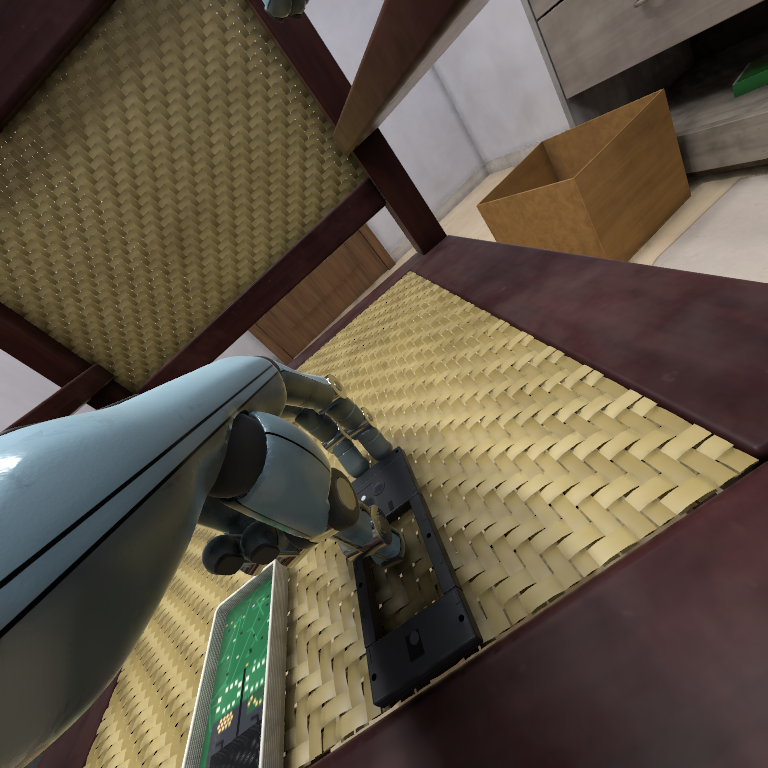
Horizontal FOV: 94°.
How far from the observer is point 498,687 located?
0.384 ft

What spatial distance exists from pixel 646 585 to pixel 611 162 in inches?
38.75

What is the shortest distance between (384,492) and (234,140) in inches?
17.45

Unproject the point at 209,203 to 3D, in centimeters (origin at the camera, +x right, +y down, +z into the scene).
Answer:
(-21.4, -22.2, 44.0)

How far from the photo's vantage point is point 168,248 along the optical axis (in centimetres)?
45.2

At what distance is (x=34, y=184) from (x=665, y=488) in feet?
2.027

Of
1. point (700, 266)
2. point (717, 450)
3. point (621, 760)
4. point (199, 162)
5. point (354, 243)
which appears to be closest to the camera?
point (621, 760)

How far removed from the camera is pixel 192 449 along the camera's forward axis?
0.257ft

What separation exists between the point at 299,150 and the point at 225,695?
20.10 inches

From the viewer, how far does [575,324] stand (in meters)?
0.210

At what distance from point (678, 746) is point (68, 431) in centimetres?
15.1

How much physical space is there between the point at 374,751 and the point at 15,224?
0.596 meters

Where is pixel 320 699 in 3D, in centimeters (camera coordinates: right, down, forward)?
(-2.7, 13.6, 15.5)

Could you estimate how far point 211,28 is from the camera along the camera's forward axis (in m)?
0.376

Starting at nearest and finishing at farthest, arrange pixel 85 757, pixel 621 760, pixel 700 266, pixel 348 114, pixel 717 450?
1. pixel 621 760
2. pixel 717 450
3. pixel 85 757
4. pixel 348 114
5. pixel 700 266

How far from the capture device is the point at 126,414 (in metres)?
0.073

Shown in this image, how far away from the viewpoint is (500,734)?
0.109 metres

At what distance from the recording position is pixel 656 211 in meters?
0.889

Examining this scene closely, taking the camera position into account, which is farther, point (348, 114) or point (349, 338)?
point (349, 338)

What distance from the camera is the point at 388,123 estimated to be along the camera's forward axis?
206.3 cm

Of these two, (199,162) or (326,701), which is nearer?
(326,701)

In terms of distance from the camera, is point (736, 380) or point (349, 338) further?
point (349, 338)

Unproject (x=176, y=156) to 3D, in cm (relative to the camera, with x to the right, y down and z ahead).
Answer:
(-24.0, -26.3, 41.5)
